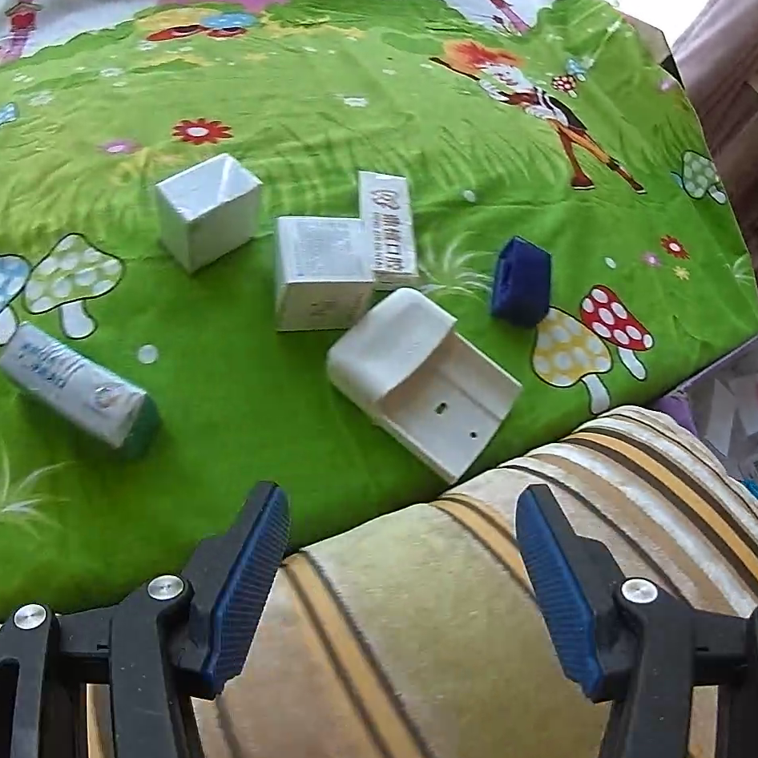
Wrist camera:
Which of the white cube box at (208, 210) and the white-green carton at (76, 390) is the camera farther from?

Farther: the white cube box

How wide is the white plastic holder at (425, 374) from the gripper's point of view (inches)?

Around 3.4 in across.

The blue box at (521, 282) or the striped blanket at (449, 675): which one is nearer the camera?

The nearer one is the striped blanket.

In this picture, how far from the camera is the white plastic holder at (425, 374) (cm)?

Roughly 24.0 cm.

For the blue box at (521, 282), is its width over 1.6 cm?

yes

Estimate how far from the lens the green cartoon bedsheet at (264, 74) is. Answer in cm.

The camera is 34.1 cm from the green cartoon bedsheet at (264, 74).

